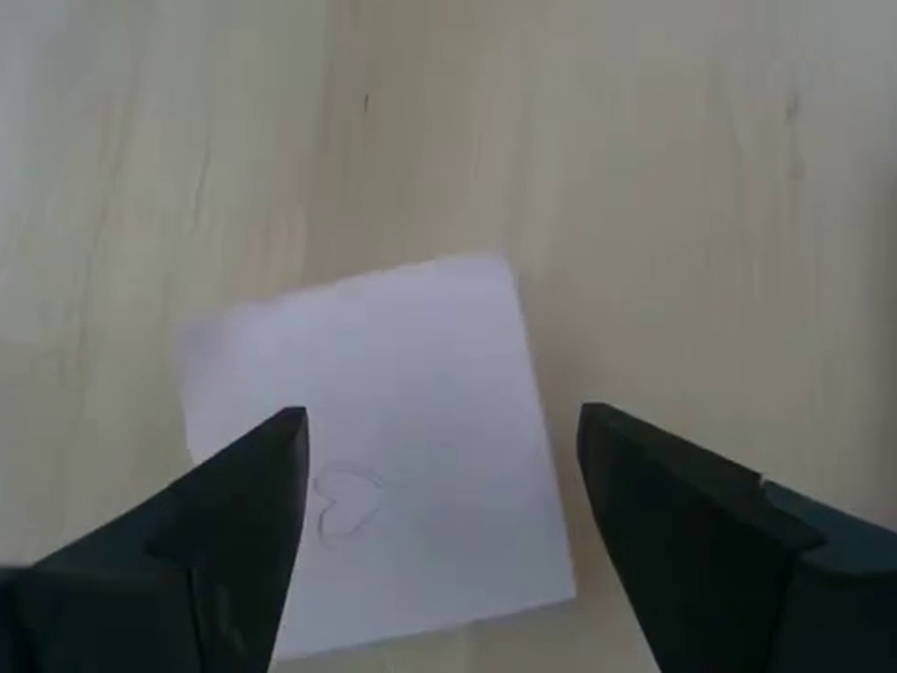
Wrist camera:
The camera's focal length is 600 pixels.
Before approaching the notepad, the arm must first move 1.1 centimetres to the left and 1.1 centimetres up.
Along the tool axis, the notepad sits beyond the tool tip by 1.7 centimetres.
